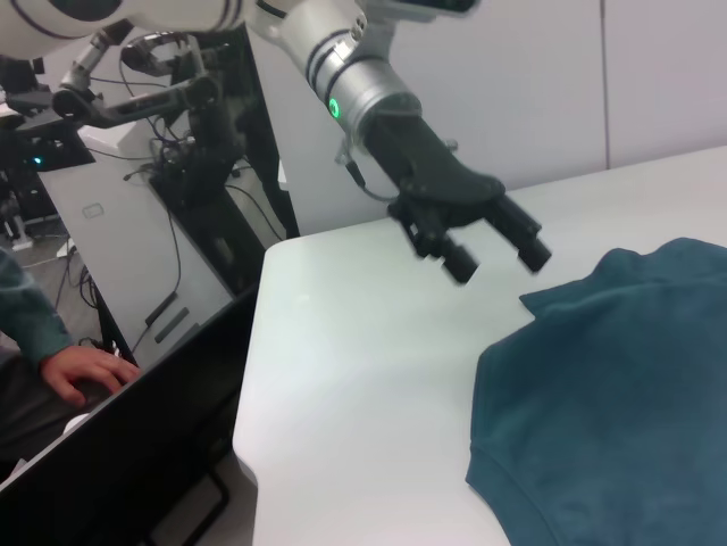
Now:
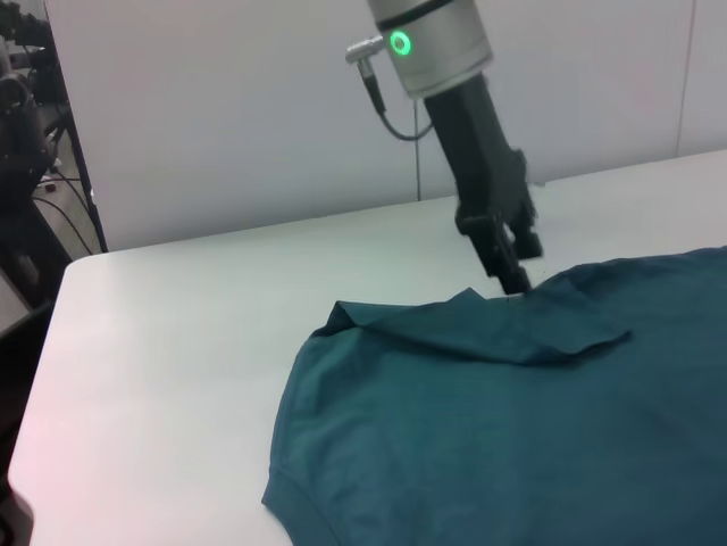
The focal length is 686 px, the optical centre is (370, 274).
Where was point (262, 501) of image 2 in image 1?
[466, 479]
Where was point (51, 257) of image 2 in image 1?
[241, 237]
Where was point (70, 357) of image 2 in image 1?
[277, 335]
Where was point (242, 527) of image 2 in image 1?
[448, 503]
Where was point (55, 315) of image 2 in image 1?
[260, 294]
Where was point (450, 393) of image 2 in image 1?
[657, 378]
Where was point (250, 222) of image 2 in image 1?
hidden
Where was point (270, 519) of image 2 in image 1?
[475, 497]
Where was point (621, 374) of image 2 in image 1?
out of view
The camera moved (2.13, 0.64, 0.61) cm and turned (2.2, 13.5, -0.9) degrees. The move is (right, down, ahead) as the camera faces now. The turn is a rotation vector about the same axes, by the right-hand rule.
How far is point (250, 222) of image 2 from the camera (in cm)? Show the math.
Same point in image 1: hidden, so can't triangulate
Depth ≈ 84.4 cm
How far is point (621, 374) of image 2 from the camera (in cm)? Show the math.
Same point in image 1: out of view, so can't triangulate
Depth ≈ 50.3 cm
